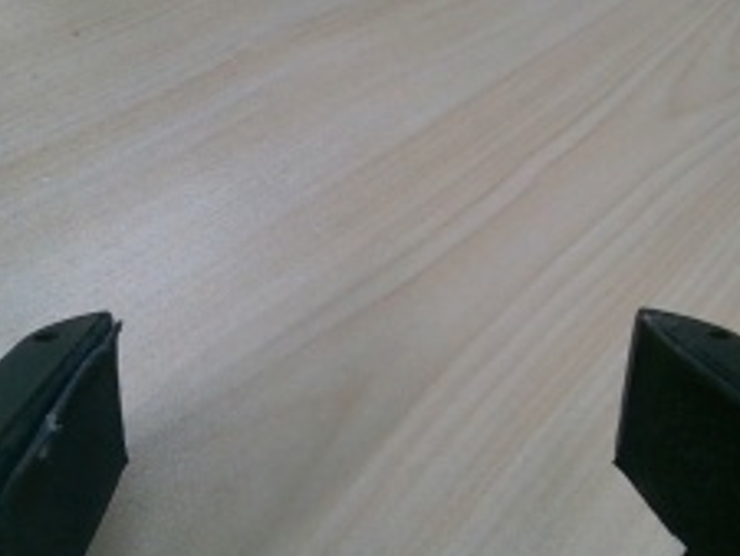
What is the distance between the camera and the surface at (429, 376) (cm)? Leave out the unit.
14.5
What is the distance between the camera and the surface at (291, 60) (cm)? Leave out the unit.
16.9
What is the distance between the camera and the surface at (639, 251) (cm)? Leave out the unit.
18.5
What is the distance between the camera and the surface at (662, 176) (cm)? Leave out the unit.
20.2
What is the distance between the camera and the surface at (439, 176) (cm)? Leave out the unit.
17.1
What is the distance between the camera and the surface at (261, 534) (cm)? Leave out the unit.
11.8
